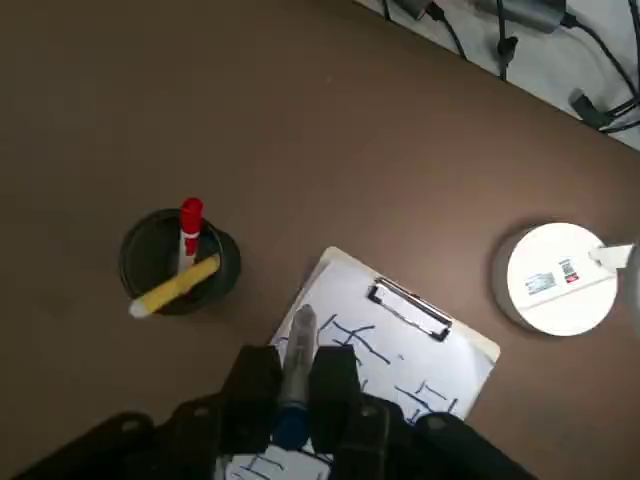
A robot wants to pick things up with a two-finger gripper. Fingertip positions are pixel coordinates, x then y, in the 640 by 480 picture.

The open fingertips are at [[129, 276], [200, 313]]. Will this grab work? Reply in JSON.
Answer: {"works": true}

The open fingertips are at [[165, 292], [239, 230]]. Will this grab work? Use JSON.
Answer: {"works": false, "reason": "finger_hits_object"}

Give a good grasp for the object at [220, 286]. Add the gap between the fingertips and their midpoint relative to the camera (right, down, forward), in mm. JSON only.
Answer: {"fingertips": [[162, 254], [240, 284]], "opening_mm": 76, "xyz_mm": [-110, 23, 352]}

